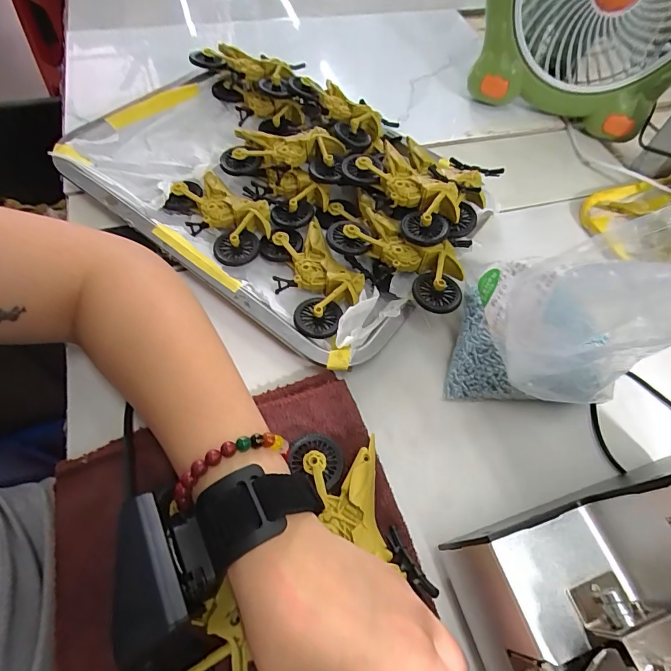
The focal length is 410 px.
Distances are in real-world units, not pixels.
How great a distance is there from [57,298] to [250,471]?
15.7cm

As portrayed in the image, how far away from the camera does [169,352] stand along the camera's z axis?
0.794 ft

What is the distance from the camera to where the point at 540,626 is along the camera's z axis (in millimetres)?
172

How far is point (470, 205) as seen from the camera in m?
0.357

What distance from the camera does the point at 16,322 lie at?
234 millimetres

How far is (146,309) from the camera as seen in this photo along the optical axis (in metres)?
0.246

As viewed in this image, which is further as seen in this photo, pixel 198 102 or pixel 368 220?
pixel 198 102

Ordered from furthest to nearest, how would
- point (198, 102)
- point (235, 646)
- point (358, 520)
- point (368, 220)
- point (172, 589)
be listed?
point (198, 102) > point (368, 220) > point (358, 520) > point (235, 646) > point (172, 589)

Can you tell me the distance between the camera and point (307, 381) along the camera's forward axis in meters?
0.293

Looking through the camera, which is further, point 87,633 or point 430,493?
point 430,493

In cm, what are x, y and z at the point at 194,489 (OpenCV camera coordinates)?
(-7.1, 7.8, 20.6)

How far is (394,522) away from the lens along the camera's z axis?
0.254m

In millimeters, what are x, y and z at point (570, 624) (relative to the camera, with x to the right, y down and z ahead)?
(99, 122, 172)

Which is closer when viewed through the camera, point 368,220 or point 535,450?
point 535,450

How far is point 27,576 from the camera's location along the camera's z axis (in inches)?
12.92

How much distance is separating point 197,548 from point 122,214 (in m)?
0.265

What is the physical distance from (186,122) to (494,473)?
43.4cm

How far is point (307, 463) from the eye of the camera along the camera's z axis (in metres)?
0.252

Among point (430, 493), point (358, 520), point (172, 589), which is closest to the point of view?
point (172, 589)

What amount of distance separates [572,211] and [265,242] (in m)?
0.326

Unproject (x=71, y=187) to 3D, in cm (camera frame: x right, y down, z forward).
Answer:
(-23.5, -13.2, 36.1)

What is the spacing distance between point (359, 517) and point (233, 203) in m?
0.266

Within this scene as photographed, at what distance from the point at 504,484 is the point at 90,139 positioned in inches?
17.58
